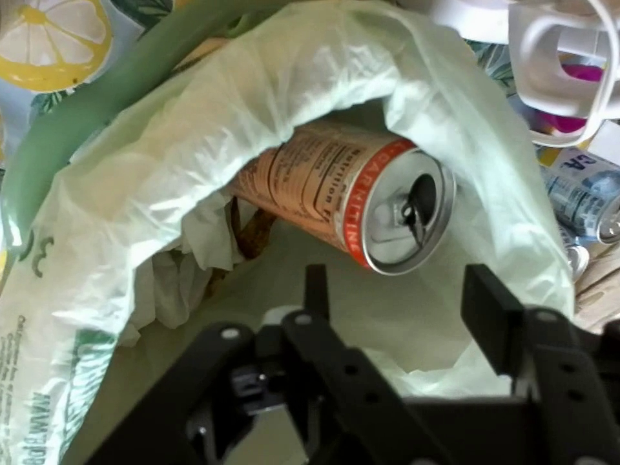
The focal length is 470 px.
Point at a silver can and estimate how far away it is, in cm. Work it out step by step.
Location: (598, 192)
Edges: (571, 231), (604, 160)
Apparent span = sqrt((604 - 571)^2 + (231 - 160)^2) = 78 px
Actual span ≈ 6.4 cm
Depth = focal length * actual span / apparent span = 470 * 6.4 / 78 = 38.6 cm
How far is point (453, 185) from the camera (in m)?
0.199
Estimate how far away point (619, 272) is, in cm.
65.7
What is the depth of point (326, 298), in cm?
14.0
